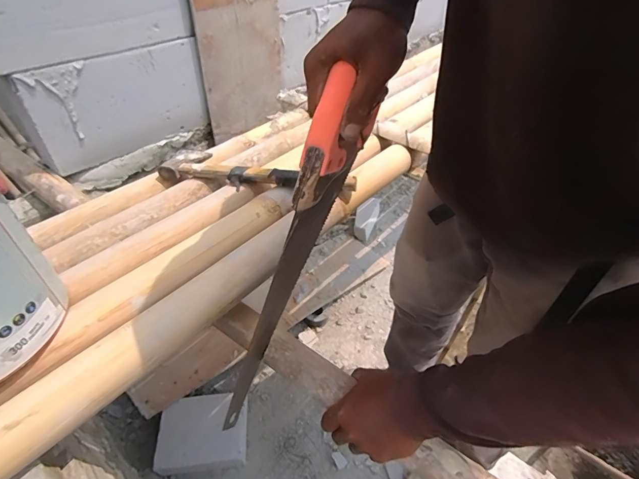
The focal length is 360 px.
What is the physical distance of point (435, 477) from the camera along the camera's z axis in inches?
15.86

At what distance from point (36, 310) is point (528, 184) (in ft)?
1.571

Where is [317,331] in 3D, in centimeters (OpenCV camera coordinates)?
(-0.5, 29.3, 114.8)

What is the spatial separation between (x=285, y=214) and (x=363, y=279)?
74.8 cm

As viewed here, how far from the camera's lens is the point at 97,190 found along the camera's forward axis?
0.782 meters

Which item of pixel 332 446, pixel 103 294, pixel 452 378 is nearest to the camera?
pixel 452 378

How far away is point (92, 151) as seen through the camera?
743 millimetres

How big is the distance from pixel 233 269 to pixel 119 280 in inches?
5.38

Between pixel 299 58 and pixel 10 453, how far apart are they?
40.24 inches

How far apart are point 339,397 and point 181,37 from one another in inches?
30.04

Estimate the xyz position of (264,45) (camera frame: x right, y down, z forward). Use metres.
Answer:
(-0.136, -0.489, 0.916)

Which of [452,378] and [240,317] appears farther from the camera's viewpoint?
[240,317]

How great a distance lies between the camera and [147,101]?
778 millimetres

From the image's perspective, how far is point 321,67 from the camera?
324 mm

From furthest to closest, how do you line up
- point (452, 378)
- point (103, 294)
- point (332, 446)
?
1. point (332, 446)
2. point (103, 294)
3. point (452, 378)

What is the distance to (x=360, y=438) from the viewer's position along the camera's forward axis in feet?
1.356

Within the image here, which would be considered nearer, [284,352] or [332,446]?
[284,352]

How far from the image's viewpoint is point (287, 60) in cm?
100.1

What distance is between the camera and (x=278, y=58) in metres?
0.966

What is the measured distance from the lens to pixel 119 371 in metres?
0.376

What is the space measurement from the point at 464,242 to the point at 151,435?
883mm

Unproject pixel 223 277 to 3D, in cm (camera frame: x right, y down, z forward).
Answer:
(-12.0, 4.8, 46.0)

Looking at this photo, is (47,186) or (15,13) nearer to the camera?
(15,13)
